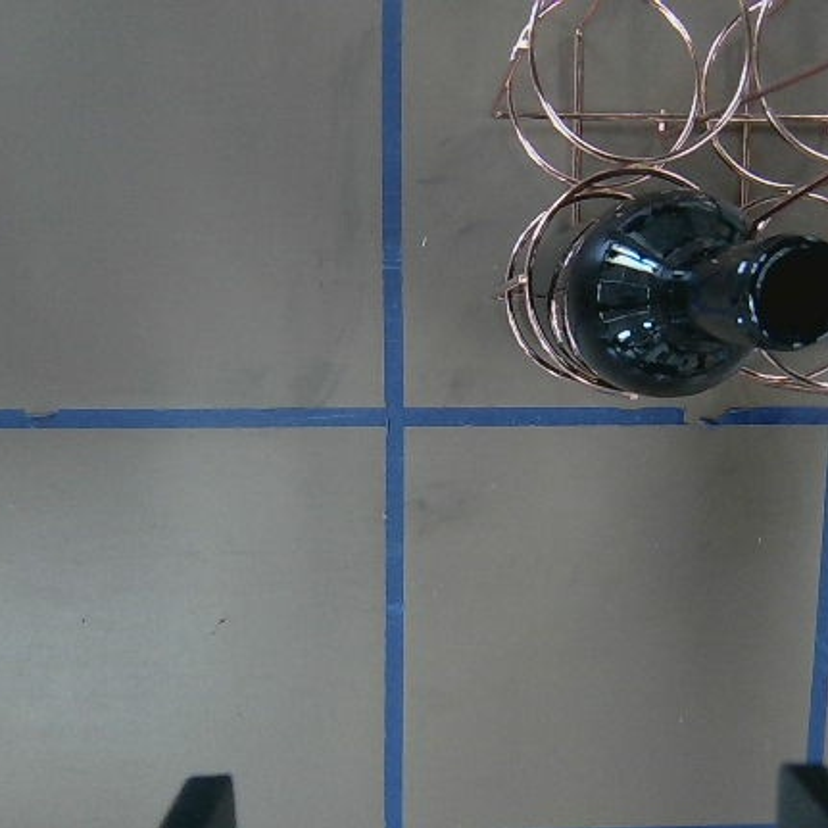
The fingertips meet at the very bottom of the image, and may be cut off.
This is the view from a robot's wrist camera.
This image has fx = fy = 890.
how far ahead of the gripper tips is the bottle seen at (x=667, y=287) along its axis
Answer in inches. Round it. about 5 inches
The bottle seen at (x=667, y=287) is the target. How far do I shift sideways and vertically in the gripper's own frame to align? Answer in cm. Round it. right by 6 centimetres, then up by 10 centimetres
